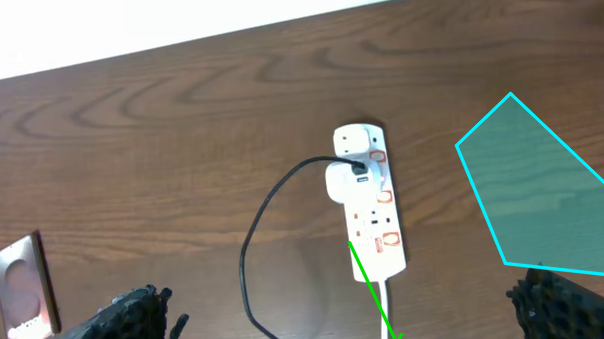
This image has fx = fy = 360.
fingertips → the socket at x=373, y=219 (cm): 36.0
